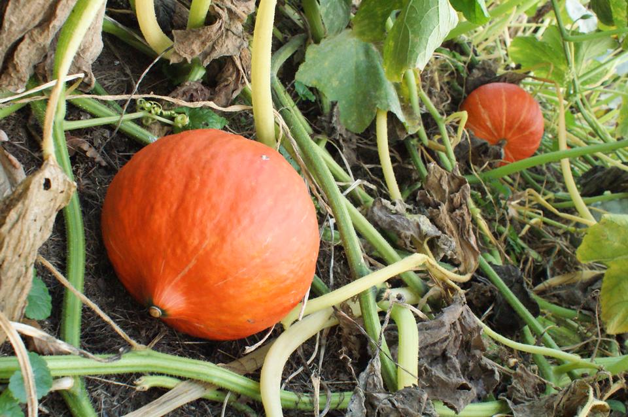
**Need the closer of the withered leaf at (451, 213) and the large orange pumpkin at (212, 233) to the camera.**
the large orange pumpkin

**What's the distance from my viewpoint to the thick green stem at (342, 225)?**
97.3 cm

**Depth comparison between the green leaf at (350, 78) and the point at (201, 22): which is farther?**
the green leaf at (350, 78)

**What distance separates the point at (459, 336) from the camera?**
98.2 cm

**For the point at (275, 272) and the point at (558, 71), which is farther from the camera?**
the point at (558, 71)

